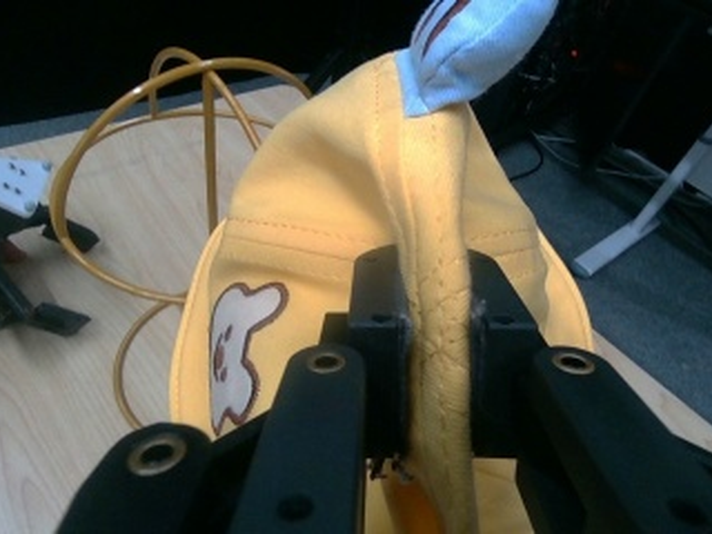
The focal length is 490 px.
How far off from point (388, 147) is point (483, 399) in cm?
4.9

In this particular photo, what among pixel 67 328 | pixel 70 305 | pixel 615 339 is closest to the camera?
pixel 67 328

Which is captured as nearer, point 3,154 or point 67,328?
point 67,328

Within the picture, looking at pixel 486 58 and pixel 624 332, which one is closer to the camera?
pixel 486 58

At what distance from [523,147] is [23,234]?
181.5 cm

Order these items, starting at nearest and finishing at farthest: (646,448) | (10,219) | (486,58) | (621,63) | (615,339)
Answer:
(646,448) < (486,58) < (10,219) < (615,339) < (621,63)

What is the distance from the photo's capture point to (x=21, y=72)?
50.51 inches

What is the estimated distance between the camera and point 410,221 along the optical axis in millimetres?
88

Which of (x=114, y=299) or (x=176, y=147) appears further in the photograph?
(x=176, y=147)

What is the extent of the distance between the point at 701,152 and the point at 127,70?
170.4 centimetres

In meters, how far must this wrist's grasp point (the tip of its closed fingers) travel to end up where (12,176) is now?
0.345

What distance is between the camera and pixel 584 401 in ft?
0.204

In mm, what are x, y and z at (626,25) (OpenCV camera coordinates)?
(907, -810, 1576)

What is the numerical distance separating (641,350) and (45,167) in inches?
55.29

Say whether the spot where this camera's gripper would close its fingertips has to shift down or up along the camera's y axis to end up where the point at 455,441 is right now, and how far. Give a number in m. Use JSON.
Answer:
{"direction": "down", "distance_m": 0.023}

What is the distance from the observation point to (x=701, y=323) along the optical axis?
139.3 centimetres

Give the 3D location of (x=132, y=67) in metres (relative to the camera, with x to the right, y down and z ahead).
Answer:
(-0.661, -0.590, 1.447)

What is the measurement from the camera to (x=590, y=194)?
1769mm

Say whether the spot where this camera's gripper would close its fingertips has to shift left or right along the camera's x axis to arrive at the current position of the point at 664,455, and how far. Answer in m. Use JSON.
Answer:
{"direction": "right", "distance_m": 0.022}

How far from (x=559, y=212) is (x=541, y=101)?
484 mm

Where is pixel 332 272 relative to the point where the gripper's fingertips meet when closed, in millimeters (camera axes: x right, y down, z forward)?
(-19, -5, 15)

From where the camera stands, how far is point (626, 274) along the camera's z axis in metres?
1.484

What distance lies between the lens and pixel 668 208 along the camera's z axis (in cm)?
177.8

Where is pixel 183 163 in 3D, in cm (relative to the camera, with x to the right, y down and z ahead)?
(-20.0, -12.1, 57.0)

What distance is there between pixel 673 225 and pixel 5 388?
1970 millimetres

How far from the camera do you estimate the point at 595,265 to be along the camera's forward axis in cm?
144.9

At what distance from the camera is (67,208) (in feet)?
1.627
